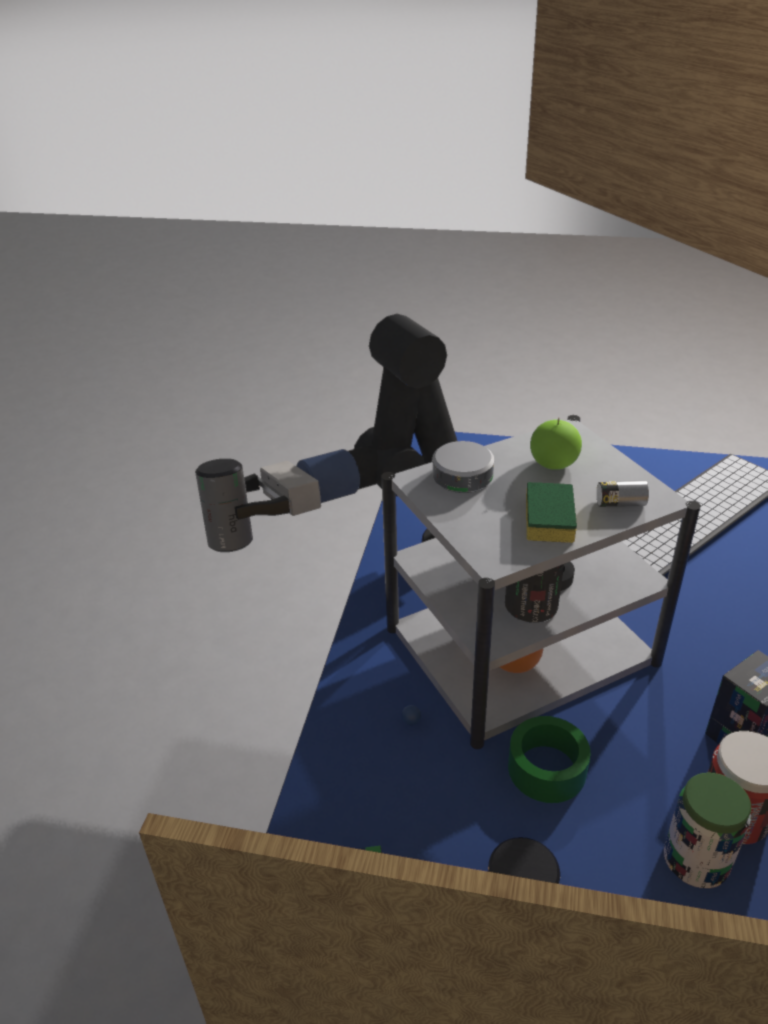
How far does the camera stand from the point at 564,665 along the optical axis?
1285 millimetres

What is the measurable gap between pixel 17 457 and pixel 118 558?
86.8 centimetres

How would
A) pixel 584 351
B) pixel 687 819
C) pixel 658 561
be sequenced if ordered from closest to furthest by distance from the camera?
1. pixel 687 819
2. pixel 658 561
3. pixel 584 351

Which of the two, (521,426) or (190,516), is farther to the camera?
(521,426)

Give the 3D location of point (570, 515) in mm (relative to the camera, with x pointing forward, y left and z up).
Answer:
(1069, -235, -4)

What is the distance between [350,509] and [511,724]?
1.930 metres

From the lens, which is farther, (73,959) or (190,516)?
(190,516)

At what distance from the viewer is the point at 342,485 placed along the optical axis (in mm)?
1266

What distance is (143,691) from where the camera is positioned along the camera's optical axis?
242.6 centimetres

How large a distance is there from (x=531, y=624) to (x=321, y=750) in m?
0.343

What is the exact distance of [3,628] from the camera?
264.8 centimetres

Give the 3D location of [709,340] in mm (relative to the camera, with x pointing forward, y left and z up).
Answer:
(4097, -1571, 828)

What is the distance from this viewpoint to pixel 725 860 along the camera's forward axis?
979 mm

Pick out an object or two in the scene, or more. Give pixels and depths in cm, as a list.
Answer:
- can [221, 504]: 118.1 cm

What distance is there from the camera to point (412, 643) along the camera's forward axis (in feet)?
4.366

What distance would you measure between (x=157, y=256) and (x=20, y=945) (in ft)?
13.922

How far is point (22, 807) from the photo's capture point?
2.133 metres

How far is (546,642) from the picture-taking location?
1.140 m
